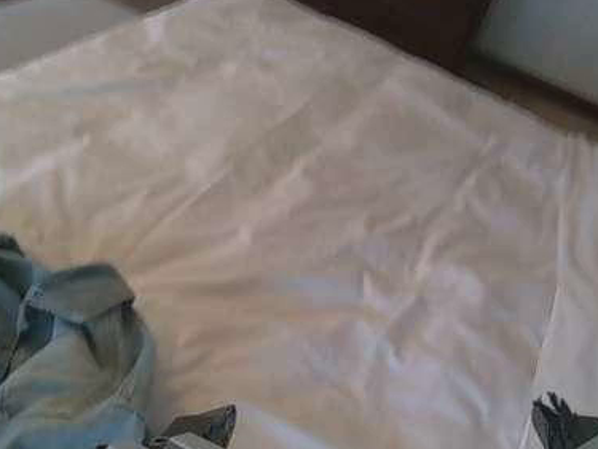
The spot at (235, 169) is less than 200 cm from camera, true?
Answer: Yep.
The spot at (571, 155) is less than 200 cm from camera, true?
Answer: Yep.
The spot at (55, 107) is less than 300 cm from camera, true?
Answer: Yep.
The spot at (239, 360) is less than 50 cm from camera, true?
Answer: Nope.
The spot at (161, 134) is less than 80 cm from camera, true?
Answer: Nope.
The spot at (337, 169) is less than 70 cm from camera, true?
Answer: Nope.
